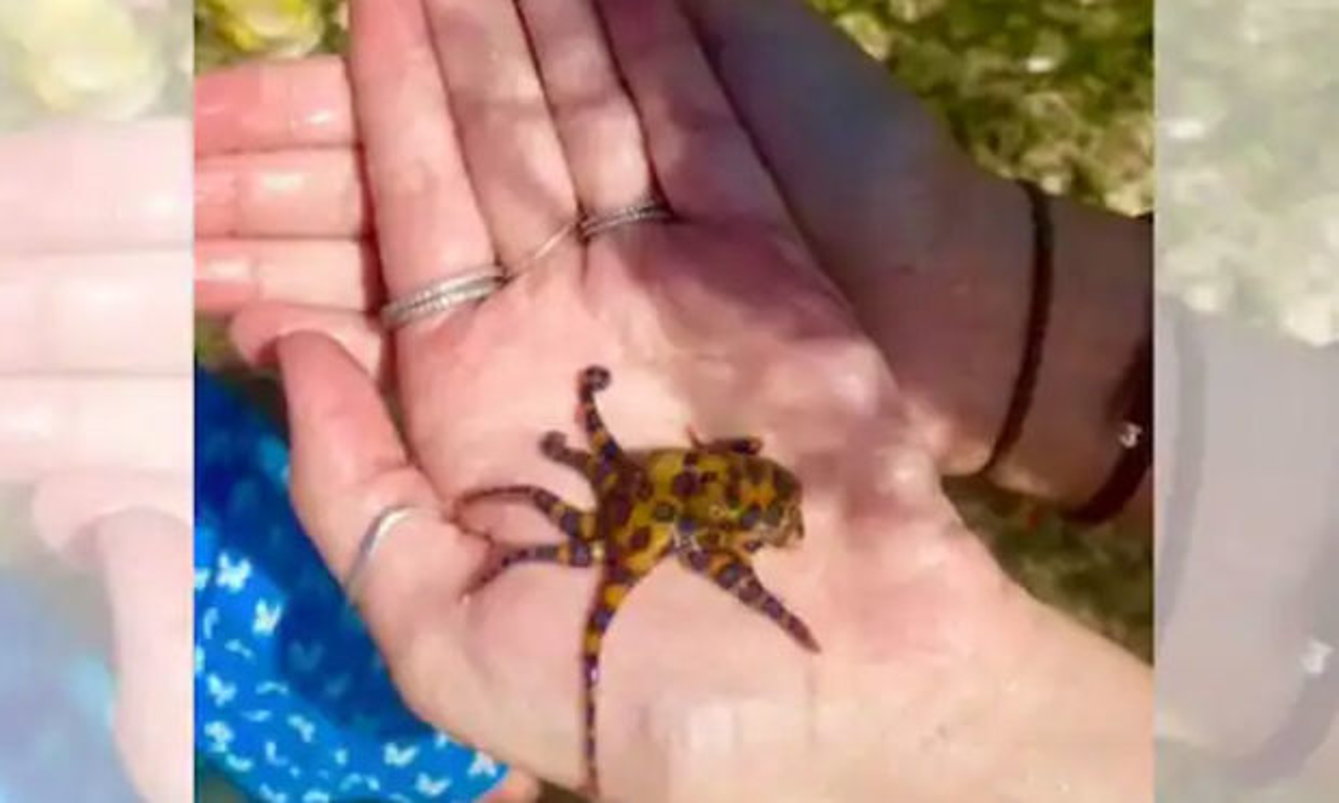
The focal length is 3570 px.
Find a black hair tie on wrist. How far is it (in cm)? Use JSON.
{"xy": [1033, 329], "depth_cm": 62.9}
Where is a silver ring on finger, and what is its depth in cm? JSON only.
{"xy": [441, 296], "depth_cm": 62.2}
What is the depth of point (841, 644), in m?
0.617
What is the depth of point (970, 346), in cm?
62.7
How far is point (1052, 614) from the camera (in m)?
0.623
